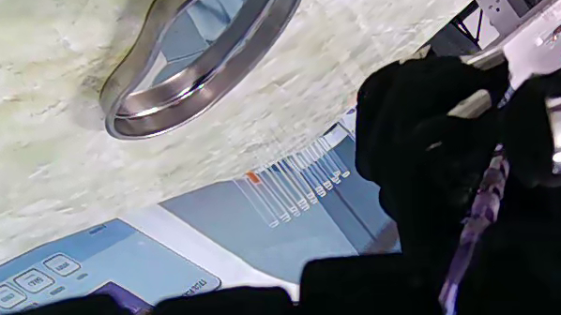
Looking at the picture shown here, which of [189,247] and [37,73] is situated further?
[189,247]

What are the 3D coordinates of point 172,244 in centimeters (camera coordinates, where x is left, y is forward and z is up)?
(15.0, 75.9, -12.6)

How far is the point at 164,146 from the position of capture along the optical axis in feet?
1.882

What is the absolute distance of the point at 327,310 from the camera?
8.2cm

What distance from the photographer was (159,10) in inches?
13.32

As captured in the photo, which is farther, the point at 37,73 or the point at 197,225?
the point at 197,225

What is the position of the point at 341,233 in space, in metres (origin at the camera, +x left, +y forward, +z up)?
(-0.126, 1.034, -0.157)

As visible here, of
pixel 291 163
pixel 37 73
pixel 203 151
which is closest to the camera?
pixel 37 73

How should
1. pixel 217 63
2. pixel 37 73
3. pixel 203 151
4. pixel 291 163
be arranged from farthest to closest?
pixel 291 163
pixel 203 151
pixel 217 63
pixel 37 73

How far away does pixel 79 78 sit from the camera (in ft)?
1.204

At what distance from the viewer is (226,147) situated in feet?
2.327

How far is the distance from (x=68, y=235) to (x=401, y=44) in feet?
1.765

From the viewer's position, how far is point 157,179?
65.4cm

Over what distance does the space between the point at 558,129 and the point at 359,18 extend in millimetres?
503

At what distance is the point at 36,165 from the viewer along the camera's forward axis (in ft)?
1.434

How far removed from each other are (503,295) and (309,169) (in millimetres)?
1037

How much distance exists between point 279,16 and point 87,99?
0.155 m

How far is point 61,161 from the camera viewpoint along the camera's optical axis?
0.460m

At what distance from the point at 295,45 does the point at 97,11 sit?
0.254 metres

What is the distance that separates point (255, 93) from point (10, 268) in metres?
0.332

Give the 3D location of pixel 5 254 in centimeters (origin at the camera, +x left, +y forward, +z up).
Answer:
(27.7, 56.7, -10.2)

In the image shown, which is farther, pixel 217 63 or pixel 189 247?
pixel 189 247

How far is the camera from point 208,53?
448 mm
